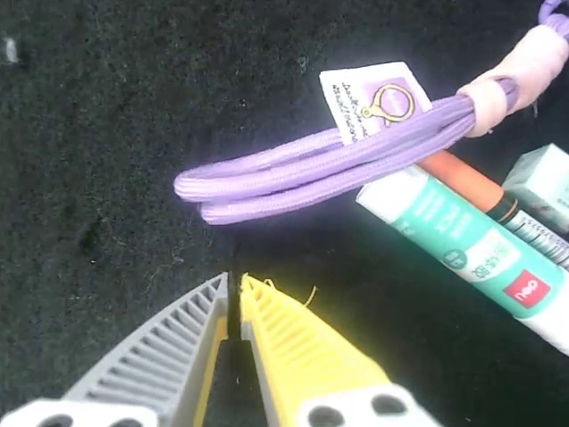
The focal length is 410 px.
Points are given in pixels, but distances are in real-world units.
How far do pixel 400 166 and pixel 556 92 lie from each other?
0.069 metres

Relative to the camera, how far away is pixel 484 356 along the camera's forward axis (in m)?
0.141

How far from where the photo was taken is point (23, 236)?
14.5 centimetres

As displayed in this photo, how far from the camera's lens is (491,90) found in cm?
12.5

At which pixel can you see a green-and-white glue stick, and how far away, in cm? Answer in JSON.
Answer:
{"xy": [464, 246], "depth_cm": 12.3}

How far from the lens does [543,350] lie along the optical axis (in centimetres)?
14.0

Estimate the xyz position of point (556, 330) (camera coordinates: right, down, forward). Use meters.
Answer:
(0.081, 0.035, 0.123)

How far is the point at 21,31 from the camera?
0.480 feet

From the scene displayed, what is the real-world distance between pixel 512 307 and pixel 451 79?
7.7cm

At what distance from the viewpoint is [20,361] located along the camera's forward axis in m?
0.145

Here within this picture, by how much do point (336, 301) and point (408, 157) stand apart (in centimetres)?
5.5

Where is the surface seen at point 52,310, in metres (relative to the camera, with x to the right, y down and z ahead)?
(-0.084, 0.035, 0.146)

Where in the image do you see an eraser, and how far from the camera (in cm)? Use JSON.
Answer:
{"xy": [543, 182], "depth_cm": 12.7}

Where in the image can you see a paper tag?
(370,101)

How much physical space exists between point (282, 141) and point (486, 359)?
10.2cm

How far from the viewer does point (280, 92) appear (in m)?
0.143

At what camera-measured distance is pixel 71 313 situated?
14.6 centimetres

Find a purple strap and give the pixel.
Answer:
[313,170]
